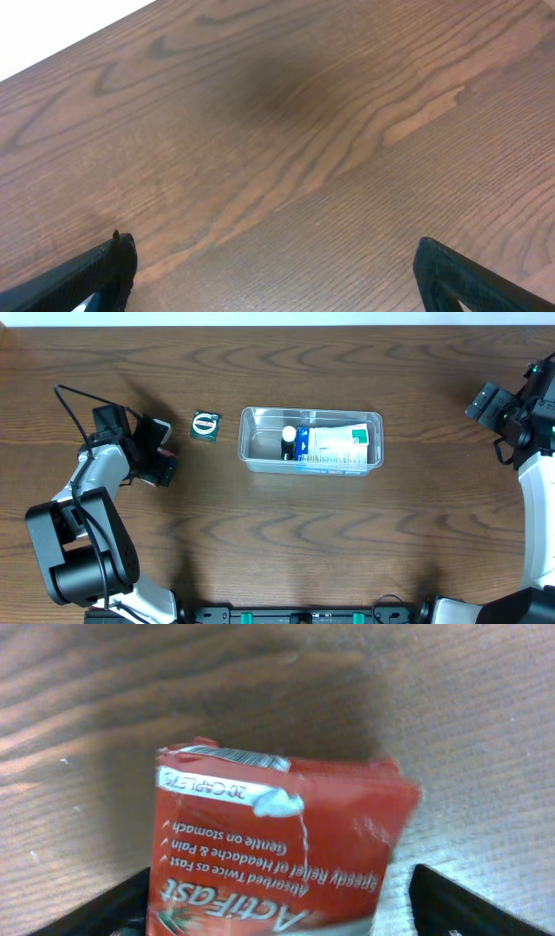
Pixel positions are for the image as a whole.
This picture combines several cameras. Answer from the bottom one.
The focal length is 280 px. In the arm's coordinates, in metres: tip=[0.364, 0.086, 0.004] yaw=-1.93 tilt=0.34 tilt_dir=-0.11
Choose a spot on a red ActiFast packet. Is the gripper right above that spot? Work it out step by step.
Red ActiFast packet: at (277, 841)
Where the gripper would land: (277, 880)
Offset right in the image ≈ 0.002 m
Offset up in the image ≈ 0.022 m
Image right, in the arm's axes = (cos(yaw), sin(yaw)) = (cos(-1.93), sin(-1.93)) = (-0.352, -0.936)
Image up, in the arm's axes = (-sin(yaw), cos(yaw)) = (0.936, -0.352)
Move = offset right × image right + offset up × image up = 0.002 × (-0.352, -0.936) + 0.022 × (0.936, -0.352) = (0.020, -0.010) m
Goal = tip + move = (0.364, 0.086) + (0.020, -0.010) = (0.384, 0.076) m
Length of the move = √(0.020² + (-0.010)²) = 0.022 m
Lined up (within 0.02 m)? 0.022 ≥ 0.02, so no
